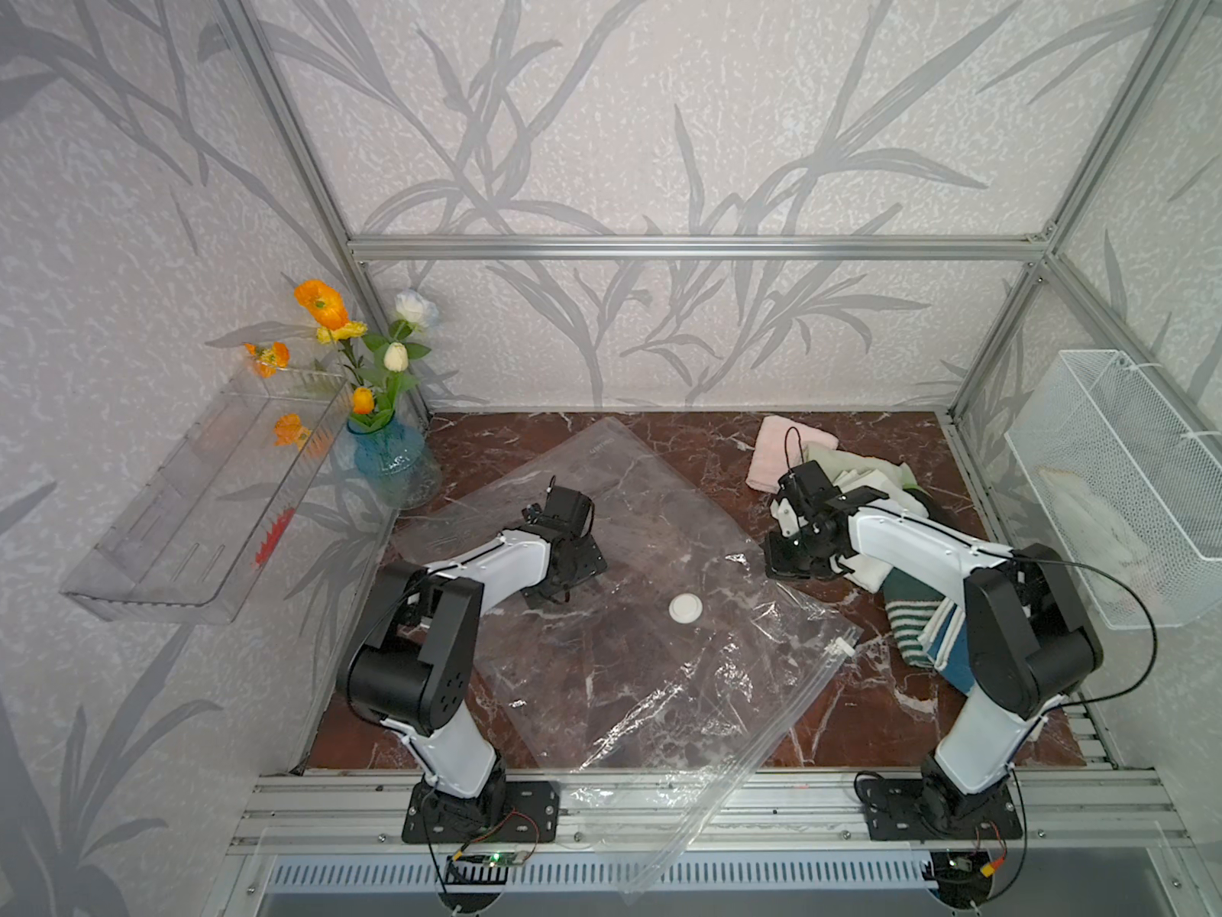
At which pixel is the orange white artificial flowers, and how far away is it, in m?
(380, 361), 0.911 m
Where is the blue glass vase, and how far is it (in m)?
(392, 460), 0.988 m
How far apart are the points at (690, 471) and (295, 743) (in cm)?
78.4
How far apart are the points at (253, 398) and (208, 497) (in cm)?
14.8
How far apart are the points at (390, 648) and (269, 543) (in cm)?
27.7
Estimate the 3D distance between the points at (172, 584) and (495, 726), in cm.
44.0
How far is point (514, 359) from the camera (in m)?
1.17
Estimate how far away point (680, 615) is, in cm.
91.3
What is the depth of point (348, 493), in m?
1.01
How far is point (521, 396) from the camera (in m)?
1.25
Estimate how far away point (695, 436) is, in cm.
118.9
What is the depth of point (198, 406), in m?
0.69
